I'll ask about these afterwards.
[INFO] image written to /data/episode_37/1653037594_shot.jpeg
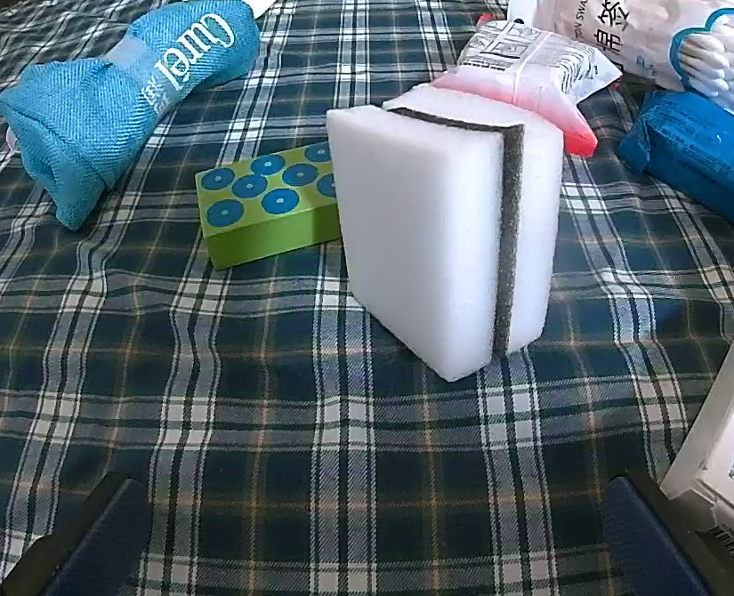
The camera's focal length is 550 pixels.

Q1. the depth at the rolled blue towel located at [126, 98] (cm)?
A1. 15.7 centimeters

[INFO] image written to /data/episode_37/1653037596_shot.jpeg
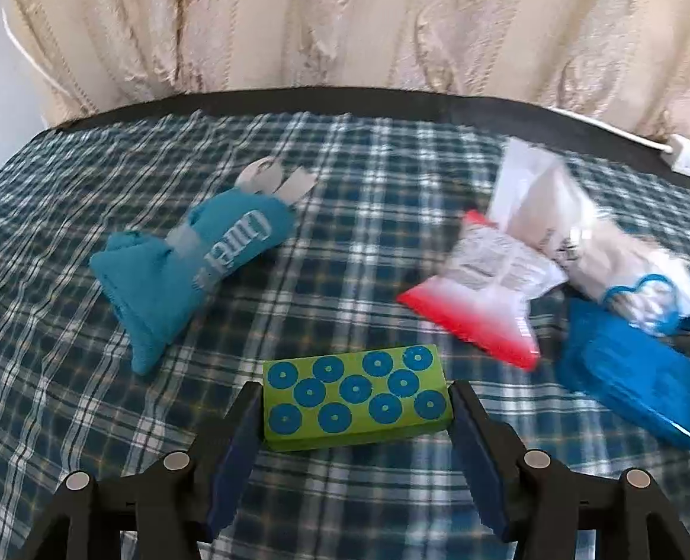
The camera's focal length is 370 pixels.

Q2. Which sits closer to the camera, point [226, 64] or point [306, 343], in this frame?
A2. Point [306, 343]

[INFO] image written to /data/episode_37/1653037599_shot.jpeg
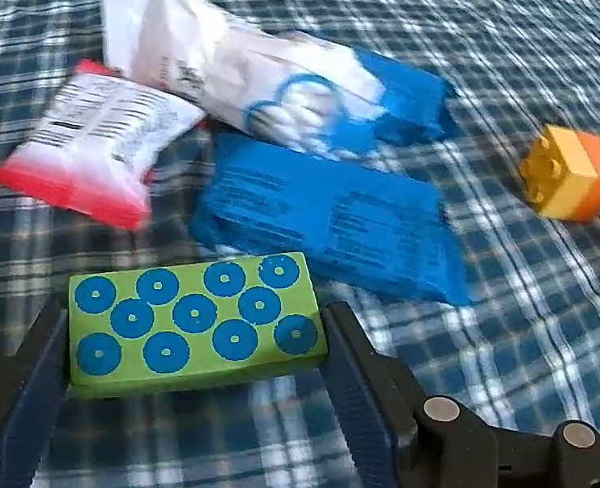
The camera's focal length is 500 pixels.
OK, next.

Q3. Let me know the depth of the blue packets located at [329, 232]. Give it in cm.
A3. 16.7 centimeters

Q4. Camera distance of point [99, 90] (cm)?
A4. 18.2 centimeters

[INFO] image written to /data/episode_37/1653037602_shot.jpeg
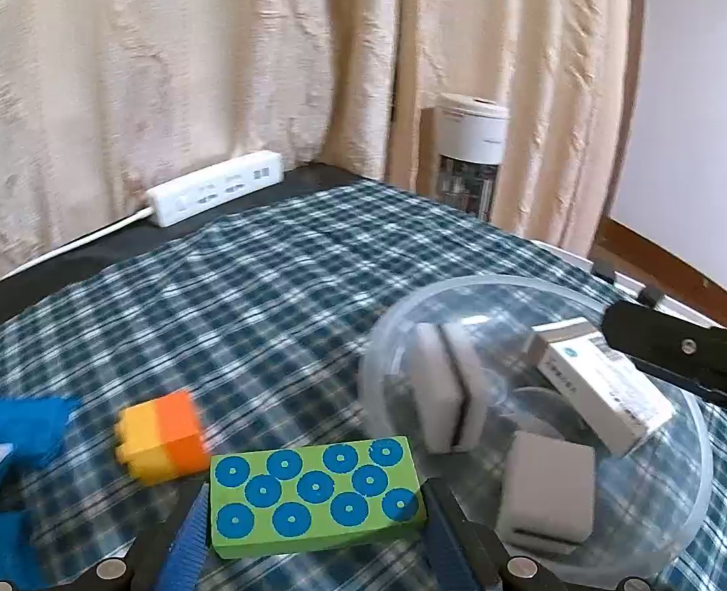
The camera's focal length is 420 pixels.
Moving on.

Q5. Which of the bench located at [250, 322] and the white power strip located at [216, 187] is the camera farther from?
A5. The white power strip

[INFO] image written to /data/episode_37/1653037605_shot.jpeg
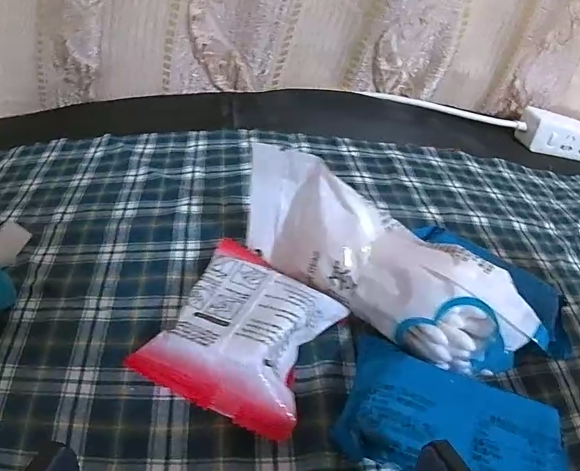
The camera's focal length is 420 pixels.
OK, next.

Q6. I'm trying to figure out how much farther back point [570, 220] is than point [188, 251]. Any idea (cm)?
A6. 9.1 centimeters

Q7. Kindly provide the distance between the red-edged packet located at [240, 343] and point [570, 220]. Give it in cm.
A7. 30.6 centimeters

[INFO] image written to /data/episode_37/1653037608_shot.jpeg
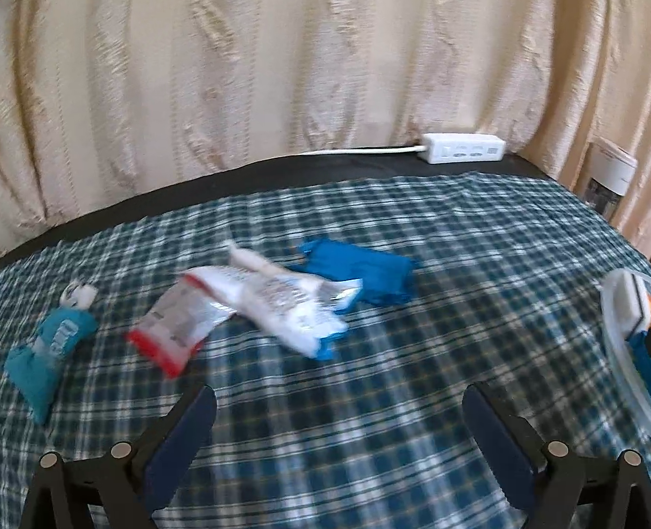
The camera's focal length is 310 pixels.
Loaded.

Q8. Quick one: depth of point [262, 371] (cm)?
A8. 18.7 centimeters

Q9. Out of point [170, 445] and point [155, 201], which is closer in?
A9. Point [170, 445]

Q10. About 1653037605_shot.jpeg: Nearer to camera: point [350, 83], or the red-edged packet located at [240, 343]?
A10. The red-edged packet located at [240, 343]

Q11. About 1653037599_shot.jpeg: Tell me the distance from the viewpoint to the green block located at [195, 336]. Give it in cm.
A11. 11.2 centimeters

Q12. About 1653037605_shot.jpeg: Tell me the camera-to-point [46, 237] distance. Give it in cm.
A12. 20.9 centimeters

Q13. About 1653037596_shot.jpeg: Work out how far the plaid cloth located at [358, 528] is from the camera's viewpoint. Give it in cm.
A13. 10.7 centimeters

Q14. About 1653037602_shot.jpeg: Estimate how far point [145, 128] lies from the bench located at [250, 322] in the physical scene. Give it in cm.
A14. 29.3 centimeters

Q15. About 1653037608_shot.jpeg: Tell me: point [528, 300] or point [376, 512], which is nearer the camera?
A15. Point [376, 512]

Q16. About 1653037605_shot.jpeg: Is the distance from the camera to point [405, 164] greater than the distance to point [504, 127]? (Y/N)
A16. N

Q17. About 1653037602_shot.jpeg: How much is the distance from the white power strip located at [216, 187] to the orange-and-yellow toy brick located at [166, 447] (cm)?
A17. 37.6 centimeters

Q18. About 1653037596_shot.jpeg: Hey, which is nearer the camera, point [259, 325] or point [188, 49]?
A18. Point [259, 325]

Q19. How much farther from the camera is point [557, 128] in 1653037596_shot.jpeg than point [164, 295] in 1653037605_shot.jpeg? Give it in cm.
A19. 13.9 centimeters

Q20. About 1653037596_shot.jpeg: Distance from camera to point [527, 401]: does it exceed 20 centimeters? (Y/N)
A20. N

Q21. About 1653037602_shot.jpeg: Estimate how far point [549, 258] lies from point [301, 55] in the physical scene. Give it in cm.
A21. 40.1 centimeters

